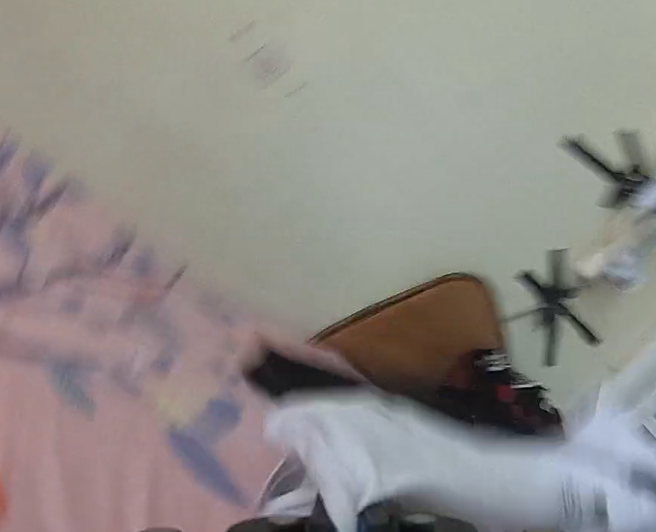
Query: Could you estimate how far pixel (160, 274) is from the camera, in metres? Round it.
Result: 0.50
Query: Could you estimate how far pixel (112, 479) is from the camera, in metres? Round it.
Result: 0.25
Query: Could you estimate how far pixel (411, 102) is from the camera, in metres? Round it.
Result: 0.54
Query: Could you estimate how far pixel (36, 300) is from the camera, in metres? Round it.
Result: 0.33
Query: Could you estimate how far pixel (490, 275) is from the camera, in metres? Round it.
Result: 0.68
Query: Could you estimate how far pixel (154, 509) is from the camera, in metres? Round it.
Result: 0.26
